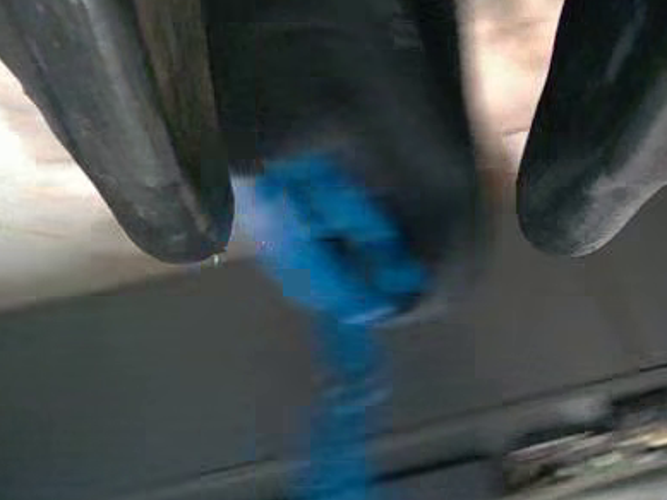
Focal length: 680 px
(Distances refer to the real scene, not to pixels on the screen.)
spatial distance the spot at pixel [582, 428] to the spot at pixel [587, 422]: 0.025 meters
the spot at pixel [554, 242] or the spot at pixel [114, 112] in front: The spot at pixel [114, 112]
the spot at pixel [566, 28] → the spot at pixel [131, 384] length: 0.921 meters
